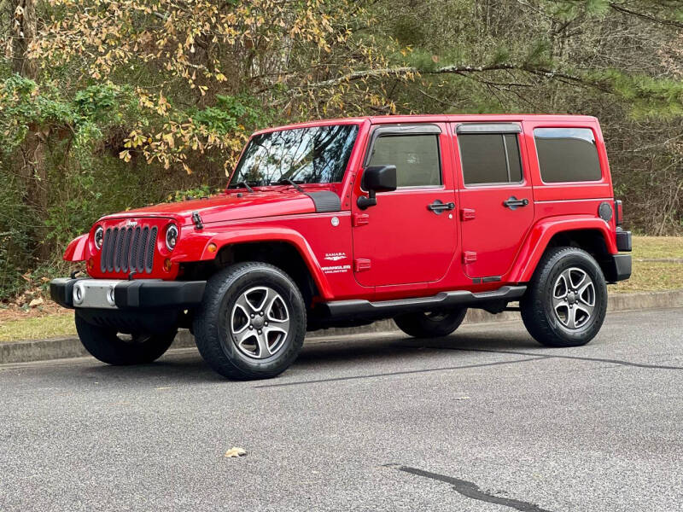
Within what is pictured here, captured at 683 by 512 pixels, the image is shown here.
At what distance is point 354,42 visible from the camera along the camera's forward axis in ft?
56.2

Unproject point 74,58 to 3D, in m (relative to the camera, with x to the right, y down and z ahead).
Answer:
(-3.75, -2.78, 14.95)

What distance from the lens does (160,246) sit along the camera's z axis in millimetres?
7855

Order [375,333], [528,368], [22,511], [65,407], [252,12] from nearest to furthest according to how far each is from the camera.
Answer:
[22,511]
[65,407]
[528,368]
[375,333]
[252,12]

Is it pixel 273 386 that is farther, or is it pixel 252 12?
pixel 252 12

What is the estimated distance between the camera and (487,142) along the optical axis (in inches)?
369

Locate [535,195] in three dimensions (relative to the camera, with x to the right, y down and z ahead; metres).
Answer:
(1.73, -0.54, 9.48)

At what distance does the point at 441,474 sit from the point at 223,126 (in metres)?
9.97

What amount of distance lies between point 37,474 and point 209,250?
9.12ft

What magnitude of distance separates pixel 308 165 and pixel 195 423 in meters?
3.16

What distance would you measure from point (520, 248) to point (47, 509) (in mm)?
5748

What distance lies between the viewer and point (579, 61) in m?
22.7

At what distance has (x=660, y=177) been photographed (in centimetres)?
3086

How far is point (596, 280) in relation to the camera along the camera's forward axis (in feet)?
31.8

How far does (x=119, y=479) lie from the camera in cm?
499

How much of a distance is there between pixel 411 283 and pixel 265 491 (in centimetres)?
426

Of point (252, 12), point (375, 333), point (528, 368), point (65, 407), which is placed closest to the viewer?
point (65, 407)

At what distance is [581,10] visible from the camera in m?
17.6

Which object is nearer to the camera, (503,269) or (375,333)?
(503,269)

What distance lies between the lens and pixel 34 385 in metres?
8.02

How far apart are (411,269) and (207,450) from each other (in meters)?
3.55

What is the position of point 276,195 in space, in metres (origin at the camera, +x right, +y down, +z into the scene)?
(-0.52, -0.47, 8.38)

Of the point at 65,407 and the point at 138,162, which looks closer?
the point at 65,407
